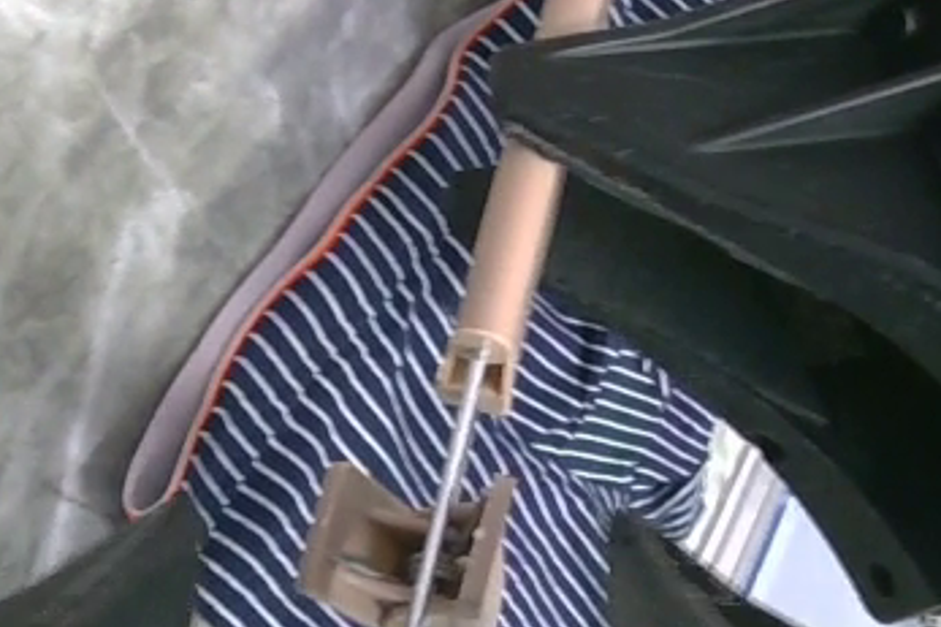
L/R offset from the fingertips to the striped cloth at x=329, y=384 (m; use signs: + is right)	-0.022
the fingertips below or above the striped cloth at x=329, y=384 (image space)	below
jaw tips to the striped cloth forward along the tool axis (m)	0.083
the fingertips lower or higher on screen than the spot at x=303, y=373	lower
